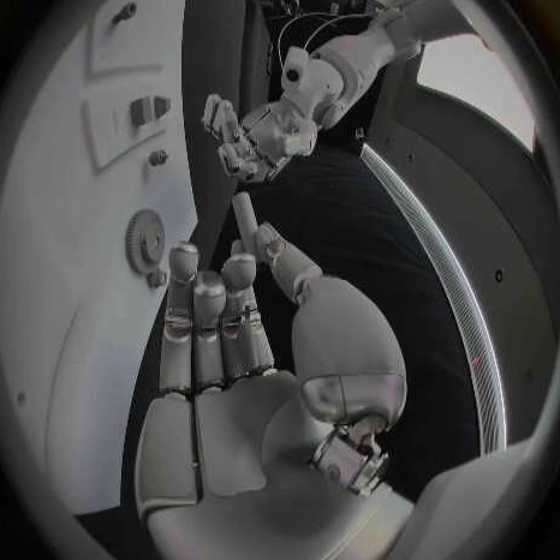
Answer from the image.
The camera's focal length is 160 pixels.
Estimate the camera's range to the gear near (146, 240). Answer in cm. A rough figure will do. Approx. 14 centimetres.
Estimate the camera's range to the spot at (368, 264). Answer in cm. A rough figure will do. Approx. 101 centimetres.
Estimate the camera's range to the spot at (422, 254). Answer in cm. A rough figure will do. Approx. 120 centimetres.
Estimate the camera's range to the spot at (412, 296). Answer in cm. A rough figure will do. Approx. 93 centimetres.
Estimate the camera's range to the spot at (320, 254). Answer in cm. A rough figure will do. Approx. 99 centimetres.
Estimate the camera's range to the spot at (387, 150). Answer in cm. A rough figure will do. Approx. 160 centimetres.
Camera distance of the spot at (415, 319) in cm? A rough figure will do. Approx. 83 centimetres.
